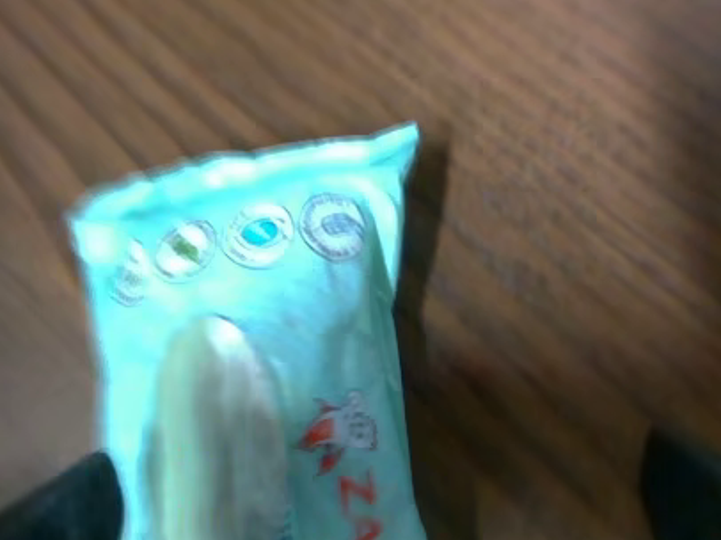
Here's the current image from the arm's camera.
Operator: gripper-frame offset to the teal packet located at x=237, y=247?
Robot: 2.4 centimetres left; 3.1 centimetres up; 3.1 centimetres forward
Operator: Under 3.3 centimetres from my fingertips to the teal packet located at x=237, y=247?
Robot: no
